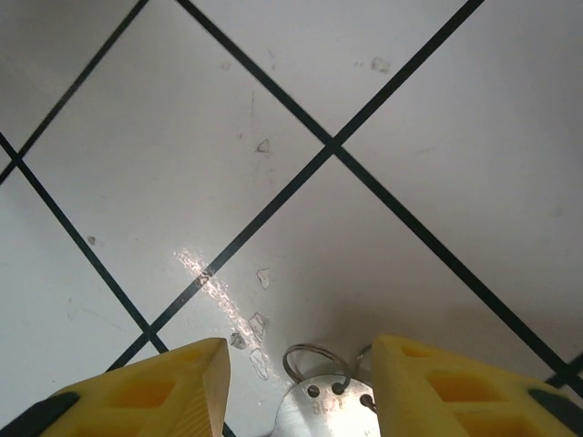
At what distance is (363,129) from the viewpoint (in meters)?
0.122

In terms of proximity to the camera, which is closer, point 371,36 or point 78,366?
point 371,36

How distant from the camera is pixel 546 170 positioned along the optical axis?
0.356ft

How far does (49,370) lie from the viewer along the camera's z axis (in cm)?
15.2

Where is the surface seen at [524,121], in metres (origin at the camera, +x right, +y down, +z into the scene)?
(0.072, -0.031, 0.110)

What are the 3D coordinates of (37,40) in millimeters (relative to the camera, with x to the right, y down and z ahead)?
(-113, -81, 158)

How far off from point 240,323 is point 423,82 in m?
0.105

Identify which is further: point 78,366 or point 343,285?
point 78,366

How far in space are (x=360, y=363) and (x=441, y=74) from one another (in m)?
0.099

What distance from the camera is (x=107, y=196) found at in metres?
0.147

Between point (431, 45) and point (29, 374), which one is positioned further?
point (29, 374)

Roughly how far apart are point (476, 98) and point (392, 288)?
6.7 cm

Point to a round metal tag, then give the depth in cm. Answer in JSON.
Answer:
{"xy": [321, 411], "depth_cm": 12.3}

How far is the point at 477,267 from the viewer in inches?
4.42

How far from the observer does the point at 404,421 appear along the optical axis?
0.067m

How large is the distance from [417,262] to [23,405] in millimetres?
175

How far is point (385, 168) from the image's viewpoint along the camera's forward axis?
0.394ft

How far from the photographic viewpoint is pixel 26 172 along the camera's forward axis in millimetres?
158
